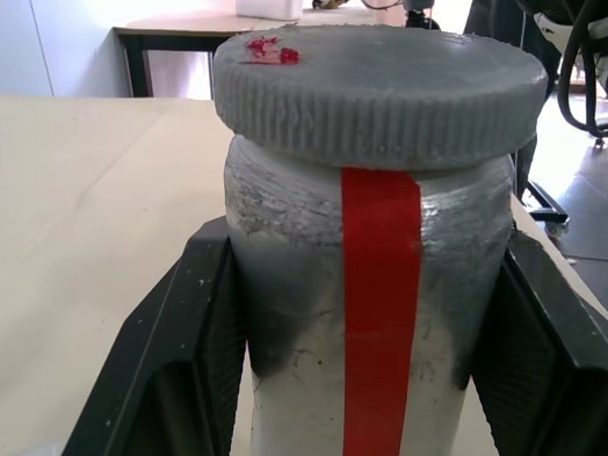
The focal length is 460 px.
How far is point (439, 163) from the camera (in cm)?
5.8
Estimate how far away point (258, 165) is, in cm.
6.5
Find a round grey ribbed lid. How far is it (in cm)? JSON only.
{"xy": [335, 122], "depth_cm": 5.6}
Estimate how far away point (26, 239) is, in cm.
36.0
